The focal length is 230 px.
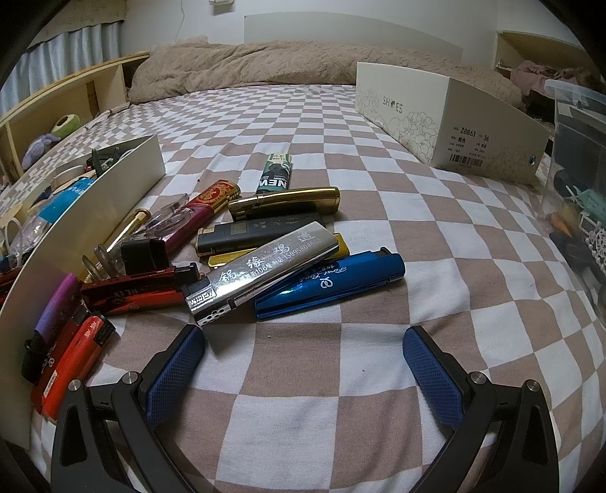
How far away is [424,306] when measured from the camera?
10.6cm

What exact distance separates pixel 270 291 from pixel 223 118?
412 mm

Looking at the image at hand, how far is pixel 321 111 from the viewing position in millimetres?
394

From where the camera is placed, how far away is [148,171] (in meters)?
0.184

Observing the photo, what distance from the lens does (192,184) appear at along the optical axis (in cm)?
18.7

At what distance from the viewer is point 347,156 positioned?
0.227 m

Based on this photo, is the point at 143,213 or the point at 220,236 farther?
the point at 143,213

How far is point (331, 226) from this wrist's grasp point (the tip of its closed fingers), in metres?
0.064

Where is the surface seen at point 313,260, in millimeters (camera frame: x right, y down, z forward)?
(4, 0, 110)

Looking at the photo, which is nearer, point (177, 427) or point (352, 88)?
point (177, 427)

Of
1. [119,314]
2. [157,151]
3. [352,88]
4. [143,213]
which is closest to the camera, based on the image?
[119,314]

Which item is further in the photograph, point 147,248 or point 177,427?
point 147,248

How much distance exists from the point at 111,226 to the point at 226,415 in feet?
0.579

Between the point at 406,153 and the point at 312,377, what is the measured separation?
27.6cm

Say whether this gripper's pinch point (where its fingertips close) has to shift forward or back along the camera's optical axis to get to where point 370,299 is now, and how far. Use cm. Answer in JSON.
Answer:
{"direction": "back", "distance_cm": 1.9}

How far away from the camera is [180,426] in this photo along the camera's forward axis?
64 millimetres

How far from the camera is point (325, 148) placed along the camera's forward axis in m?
0.244

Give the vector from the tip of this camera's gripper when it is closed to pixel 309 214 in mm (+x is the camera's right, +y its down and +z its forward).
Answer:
(2, -66, 17)

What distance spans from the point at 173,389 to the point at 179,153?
283 millimetres

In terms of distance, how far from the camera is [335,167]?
209 mm

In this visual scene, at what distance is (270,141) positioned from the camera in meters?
0.257

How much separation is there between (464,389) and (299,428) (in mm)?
58

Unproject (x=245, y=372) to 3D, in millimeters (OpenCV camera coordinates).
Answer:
(-24, 44, 83)

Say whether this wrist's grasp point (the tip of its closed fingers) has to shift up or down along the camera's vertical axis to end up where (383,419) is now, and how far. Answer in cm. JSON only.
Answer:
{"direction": "down", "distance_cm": 2.1}

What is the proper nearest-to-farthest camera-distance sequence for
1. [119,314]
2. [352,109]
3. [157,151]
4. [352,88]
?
[119,314] → [157,151] → [352,109] → [352,88]

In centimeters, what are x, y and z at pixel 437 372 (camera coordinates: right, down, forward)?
(4.7, 4.0, 6.7)

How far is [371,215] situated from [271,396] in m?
0.130
